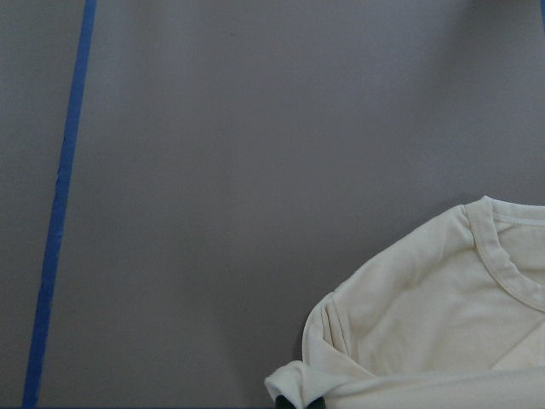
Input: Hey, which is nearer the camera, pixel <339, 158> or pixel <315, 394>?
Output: Pixel <315, 394>
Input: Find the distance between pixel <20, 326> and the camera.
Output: 26.1 centimeters
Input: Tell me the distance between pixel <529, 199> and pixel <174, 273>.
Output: 27.1 centimeters
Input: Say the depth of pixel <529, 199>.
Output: 30.3 centimeters
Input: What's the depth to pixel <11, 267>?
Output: 27.1 centimeters
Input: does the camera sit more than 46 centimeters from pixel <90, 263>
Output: No
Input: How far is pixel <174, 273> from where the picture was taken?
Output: 27.6 centimeters
